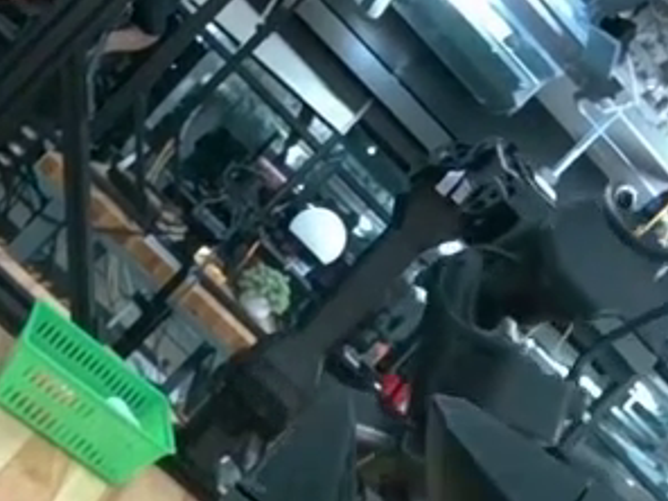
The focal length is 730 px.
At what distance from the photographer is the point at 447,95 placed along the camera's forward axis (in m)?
4.576

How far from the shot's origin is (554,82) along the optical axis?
4.532 metres

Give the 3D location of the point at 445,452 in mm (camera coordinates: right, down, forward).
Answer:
(14, 25, 89)

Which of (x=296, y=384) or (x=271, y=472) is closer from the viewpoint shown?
(x=271, y=472)

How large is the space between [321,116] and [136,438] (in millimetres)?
4011

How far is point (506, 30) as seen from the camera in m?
4.204

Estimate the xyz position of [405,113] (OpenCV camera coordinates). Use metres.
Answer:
(0.434, -0.826, 4.552)

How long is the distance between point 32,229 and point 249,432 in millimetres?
1160

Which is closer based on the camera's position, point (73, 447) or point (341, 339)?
point (73, 447)

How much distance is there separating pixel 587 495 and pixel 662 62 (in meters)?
4.313

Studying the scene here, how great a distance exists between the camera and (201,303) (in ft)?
5.540

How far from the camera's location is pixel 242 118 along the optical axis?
4.260 m

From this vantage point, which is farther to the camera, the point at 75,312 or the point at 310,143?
the point at 310,143

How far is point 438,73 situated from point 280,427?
4109mm

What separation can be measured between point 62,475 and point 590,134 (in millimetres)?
4504

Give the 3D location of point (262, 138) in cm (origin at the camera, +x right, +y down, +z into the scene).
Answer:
(-41.2, -64.1, 431.9)

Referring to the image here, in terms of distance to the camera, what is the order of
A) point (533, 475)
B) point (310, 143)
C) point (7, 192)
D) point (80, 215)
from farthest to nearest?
point (310, 143) → point (7, 192) → point (80, 215) → point (533, 475)

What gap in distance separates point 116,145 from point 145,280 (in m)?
0.511

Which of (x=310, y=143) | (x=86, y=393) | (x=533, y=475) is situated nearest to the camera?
(x=533, y=475)

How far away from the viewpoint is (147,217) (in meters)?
1.842

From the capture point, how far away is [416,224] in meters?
0.715

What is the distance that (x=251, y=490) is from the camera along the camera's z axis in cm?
7.2

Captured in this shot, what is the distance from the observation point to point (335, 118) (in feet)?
14.766
